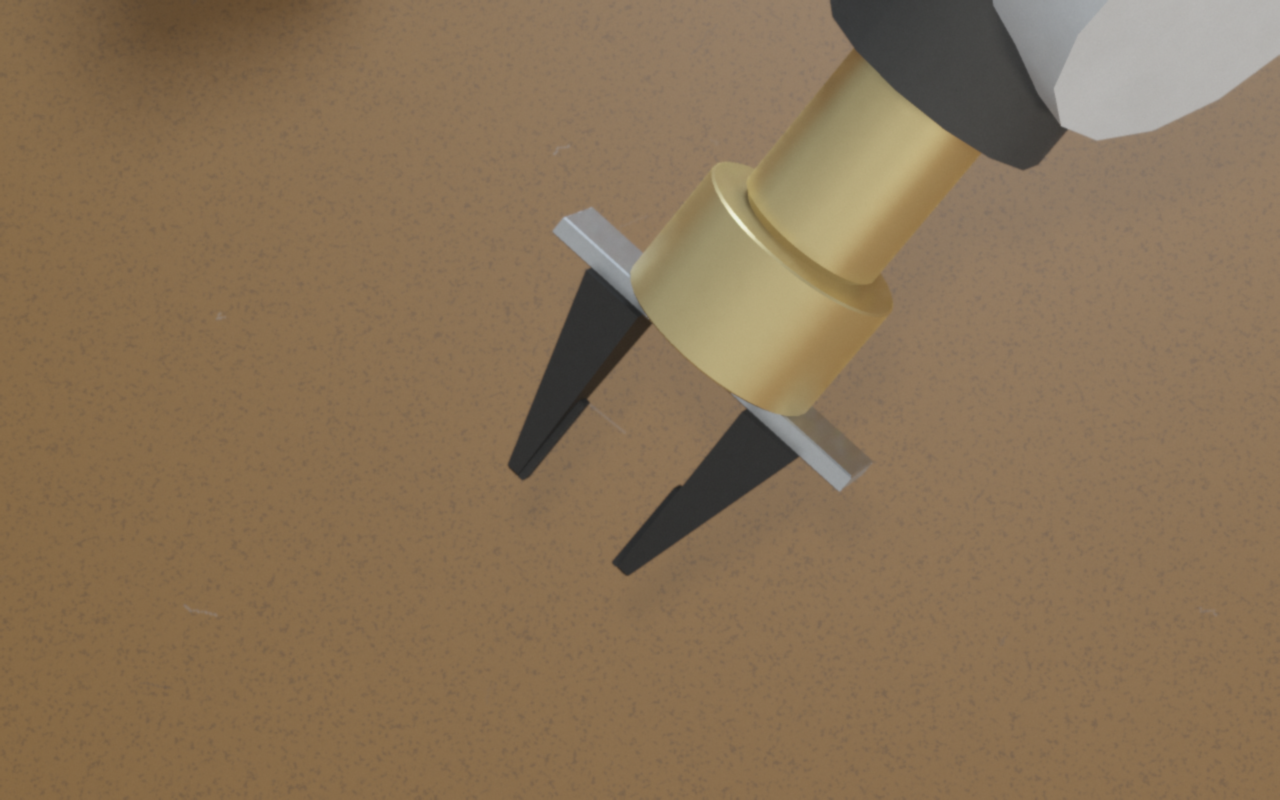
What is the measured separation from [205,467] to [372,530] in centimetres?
6.2

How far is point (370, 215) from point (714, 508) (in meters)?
0.31

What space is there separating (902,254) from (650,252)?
0.28m

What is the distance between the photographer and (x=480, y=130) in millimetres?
1228

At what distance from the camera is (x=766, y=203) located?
911 millimetres

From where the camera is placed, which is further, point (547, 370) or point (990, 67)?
point (547, 370)

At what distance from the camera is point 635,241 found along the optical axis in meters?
1.21

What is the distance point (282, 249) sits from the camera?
1.21 m

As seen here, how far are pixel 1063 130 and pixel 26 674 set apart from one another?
0.42m

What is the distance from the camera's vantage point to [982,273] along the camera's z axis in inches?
47.14

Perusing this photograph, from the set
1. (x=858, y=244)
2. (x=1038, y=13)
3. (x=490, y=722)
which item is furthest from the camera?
(x=490, y=722)

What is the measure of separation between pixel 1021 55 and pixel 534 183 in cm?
37.3

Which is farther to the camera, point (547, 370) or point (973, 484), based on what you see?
point (973, 484)

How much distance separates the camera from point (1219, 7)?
86.4cm

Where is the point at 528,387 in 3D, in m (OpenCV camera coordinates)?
(-0.038, -0.004, 1.178)

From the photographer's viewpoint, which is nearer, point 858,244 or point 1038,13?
point 1038,13

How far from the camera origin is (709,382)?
3.864ft

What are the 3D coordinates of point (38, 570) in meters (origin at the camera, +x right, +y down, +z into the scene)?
(-0.201, 0.057, 1.147)

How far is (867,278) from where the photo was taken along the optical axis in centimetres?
91.9

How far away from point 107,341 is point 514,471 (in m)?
0.27

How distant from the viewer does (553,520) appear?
1.15 m

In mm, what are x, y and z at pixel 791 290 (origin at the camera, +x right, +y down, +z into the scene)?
(40, -29, 903)

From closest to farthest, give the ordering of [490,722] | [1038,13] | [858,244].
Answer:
[1038,13], [858,244], [490,722]
